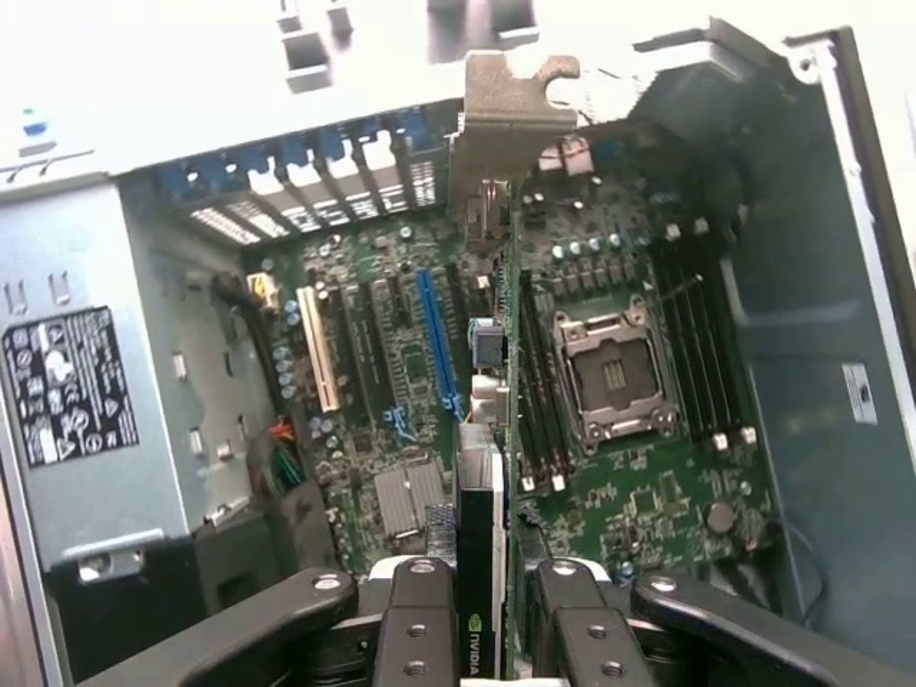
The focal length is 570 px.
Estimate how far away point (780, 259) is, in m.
0.330
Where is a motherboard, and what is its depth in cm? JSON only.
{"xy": [640, 471], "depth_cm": 39.5}
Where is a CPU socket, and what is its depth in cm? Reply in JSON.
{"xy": [616, 379], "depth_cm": 39.4}
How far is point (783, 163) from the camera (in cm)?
30.0
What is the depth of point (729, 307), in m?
0.398
